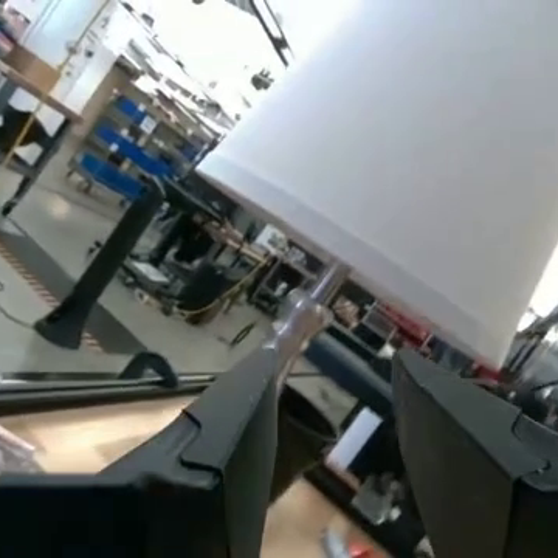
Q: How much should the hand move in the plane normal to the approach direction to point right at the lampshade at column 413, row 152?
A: Right 54mm / up 30mm.
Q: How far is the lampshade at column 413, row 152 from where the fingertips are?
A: 188mm.
